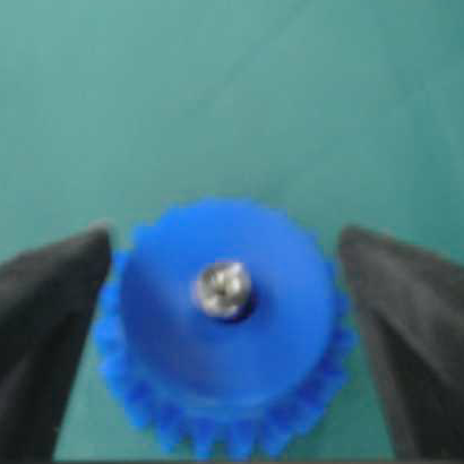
Of the green cloth and the shaft, the more distant from the viewpoint is the green cloth.
The green cloth seen at (233, 50) and the shaft seen at (223, 289) are 11 cm apart.
Seen from the camera, the small gear lies at a depth of 16 cm.
